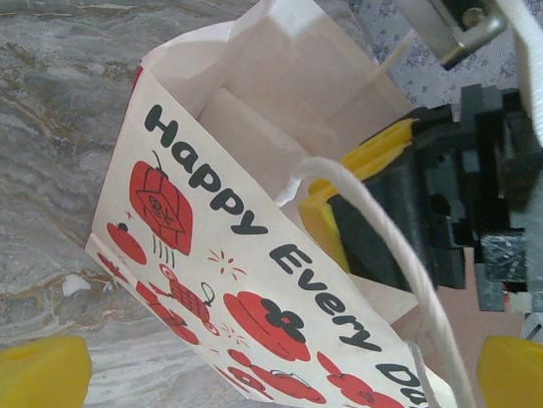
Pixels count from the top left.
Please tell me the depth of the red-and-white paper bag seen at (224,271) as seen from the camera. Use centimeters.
20.2 cm
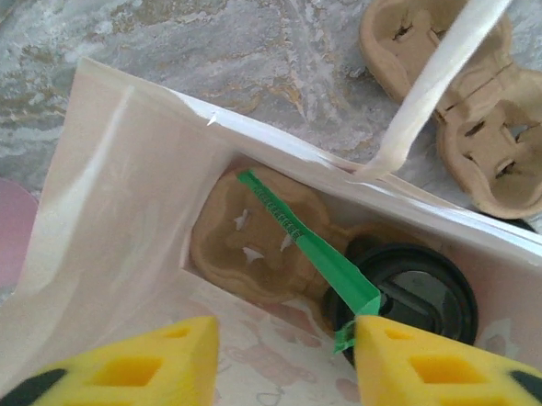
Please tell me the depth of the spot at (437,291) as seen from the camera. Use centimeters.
21.1 cm
